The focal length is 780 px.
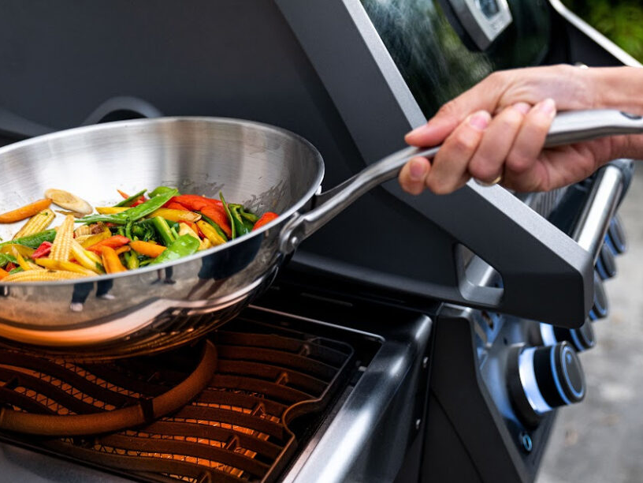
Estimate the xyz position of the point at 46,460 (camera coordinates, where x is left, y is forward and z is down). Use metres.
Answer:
(0.23, 0.65, 0.18)

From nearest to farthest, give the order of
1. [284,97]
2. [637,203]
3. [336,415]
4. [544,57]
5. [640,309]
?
[336,415] < [284,97] < [544,57] < [640,309] < [637,203]

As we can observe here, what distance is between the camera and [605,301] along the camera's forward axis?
4.03 ft

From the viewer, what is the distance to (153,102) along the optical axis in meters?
0.90

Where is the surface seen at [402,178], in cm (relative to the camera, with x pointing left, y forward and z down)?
(-7, 67, -5)

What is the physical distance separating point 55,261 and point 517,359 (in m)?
0.54

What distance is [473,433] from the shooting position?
89 centimetres

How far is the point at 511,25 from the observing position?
3.65 feet

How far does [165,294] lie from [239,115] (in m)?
0.33

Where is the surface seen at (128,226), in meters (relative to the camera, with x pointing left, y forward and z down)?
(0.19, 0.76, -0.02)

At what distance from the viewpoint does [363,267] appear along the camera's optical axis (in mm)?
860

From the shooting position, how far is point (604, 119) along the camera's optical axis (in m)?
0.62

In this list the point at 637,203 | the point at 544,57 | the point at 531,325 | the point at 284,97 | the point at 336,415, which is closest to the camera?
the point at 336,415

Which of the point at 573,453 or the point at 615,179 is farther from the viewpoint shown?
the point at 573,453

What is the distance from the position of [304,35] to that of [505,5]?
45 cm

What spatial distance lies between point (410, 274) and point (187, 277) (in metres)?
0.31

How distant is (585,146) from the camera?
0.88m

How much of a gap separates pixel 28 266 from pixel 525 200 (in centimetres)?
65

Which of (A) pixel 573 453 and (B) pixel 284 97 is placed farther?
(A) pixel 573 453

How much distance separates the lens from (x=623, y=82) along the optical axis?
2.85 feet

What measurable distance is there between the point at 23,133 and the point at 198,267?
1.75 feet

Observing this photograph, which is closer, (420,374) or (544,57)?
(420,374)

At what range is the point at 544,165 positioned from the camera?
0.86 metres
